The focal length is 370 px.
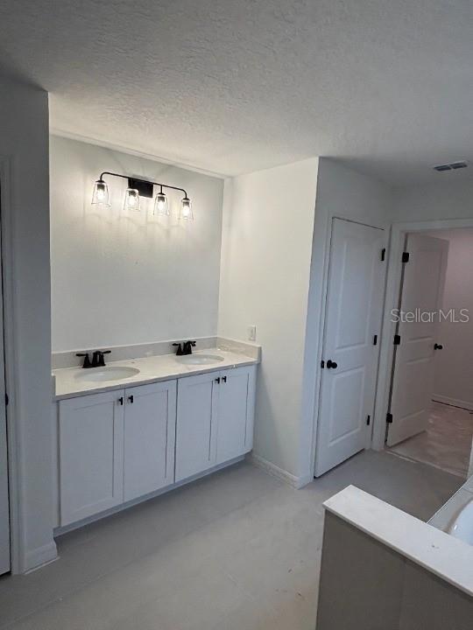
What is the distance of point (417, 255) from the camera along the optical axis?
3.37m

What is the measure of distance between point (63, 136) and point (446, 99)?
2.15 metres

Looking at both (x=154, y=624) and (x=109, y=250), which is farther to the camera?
(x=109, y=250)

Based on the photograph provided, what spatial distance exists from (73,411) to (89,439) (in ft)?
0.70

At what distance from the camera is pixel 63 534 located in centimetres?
219

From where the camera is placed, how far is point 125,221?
270 cm

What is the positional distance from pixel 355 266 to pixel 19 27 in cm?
246

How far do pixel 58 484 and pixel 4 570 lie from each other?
43 centimetres

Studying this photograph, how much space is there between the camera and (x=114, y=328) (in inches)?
107

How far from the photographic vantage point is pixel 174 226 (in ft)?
9.81

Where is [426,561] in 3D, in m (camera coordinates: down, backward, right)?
(0.67, -1.02, 0.52)

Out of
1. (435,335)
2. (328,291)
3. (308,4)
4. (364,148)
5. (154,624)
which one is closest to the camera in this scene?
(308,4)

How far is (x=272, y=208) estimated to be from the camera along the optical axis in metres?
2.86

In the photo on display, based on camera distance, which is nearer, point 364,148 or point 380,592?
point 380,592

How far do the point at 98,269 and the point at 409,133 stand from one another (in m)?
2.12

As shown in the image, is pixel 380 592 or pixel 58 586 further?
pixel 58 586

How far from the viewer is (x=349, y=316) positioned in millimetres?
2996

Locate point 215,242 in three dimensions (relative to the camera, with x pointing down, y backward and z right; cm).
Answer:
(-64, -329, -19)

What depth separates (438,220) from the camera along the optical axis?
3.02m

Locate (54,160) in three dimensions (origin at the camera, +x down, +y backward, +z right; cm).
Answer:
(-98, -236, -115)

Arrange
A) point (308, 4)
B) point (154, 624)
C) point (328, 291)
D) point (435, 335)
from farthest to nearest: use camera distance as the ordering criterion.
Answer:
point (435, 335)
point (328, 291)
point (154, 624)
point (308, 4)

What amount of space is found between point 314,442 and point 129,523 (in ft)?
4.70

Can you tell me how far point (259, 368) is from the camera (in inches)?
120
